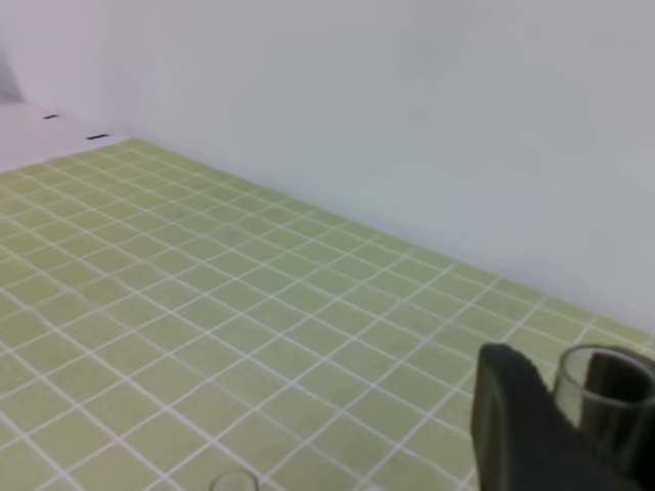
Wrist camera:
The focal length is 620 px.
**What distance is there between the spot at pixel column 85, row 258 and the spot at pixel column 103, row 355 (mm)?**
169 millimeters

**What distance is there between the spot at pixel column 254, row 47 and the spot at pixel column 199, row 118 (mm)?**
154 millimeters

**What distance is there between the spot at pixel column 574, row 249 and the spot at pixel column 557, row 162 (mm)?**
84 millimeters

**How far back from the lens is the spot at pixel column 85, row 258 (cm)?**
62.2 centimeters

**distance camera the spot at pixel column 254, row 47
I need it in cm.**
74.6 centimeters

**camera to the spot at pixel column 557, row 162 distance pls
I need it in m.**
0.563 meters

